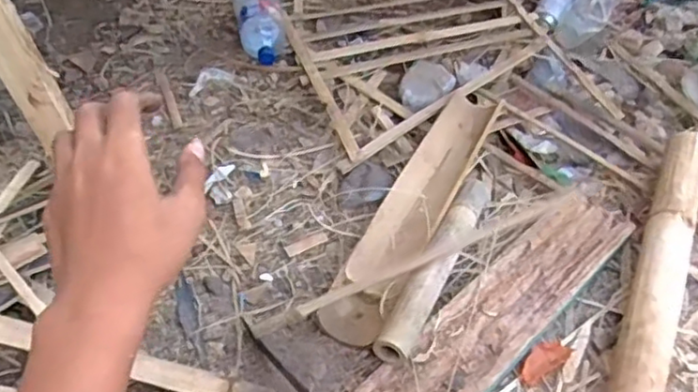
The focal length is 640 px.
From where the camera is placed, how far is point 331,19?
135.8cm

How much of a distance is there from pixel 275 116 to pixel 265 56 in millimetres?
121

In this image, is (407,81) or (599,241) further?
(407,81)

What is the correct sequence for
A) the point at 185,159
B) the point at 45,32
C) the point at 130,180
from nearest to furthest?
the point at 130,180
the point at 185,159
the point at 45,32

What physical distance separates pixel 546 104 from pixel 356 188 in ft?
1.39

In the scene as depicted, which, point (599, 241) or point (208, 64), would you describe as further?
point (208, 64)

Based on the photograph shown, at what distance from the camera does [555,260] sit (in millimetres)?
903

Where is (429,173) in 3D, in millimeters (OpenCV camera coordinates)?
(127, -36, 1018)

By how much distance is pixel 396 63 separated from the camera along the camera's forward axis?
1275mm

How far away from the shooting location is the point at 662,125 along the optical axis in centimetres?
117.9

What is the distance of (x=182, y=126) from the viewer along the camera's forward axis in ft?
3.73

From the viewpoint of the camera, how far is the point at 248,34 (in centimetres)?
125.2

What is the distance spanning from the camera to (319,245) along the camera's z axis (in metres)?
0.95

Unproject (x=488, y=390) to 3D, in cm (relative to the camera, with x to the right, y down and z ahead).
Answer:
(16.9, 23.6, 78.0)

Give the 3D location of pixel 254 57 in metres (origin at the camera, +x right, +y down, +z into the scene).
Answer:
(-0.183, -0.268, 1.246)

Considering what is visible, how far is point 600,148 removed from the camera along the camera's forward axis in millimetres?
1117

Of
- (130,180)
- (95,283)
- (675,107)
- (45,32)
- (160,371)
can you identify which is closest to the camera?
(95,283)

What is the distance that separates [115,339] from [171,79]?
96.4cm

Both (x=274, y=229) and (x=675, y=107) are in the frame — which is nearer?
(x=274, y=229)

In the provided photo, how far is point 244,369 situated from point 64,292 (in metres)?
0.52

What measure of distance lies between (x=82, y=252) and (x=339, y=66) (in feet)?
3.16

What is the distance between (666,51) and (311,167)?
796mm

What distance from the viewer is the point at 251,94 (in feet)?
3.93
